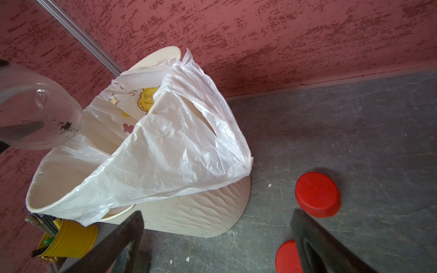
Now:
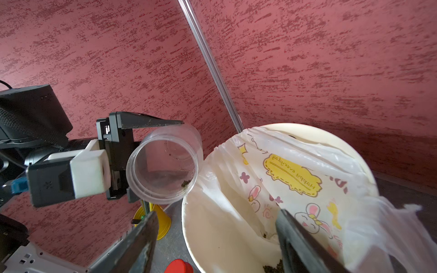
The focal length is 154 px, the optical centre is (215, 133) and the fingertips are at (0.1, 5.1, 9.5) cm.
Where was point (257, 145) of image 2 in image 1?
[126, 90]
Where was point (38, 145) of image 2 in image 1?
out of view
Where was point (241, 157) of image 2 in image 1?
[118, 110]
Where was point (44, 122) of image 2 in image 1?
out of view
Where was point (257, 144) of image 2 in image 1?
[126, 89]
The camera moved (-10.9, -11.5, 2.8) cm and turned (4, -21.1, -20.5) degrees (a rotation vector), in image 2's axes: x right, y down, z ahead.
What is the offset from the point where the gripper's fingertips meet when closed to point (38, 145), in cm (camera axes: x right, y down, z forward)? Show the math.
Same point in image 1: out of view, so can't triangulate
Depth ≈ 17.6 cm
Right of the camera ≈ -20.4 cm
Down from the camera ≈ 1.3 cm
Offset = (right, down, depth) − fingertips = (-20.4, 1.3, 17.6) − (0.1, 5.1, 9.5) = (-20.5, -3.8, 8.1) cm
Is that point where the fingertips would close? no
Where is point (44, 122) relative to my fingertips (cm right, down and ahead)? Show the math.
Same point in image 1: out of view, so can't triangulate
Depth ≈ 18.2 cm
Right of the camera ≈ -20.4 cm
Down from the camera ≈ -1.2 cm
Offset = (right, down, depth) − fingertips = (-20.4, -1.2, 18.2) − (0.1, 5.1, 9.5) = (-20.5, -6.3, 8.7) cm
Is that point where the fingertips would close? no
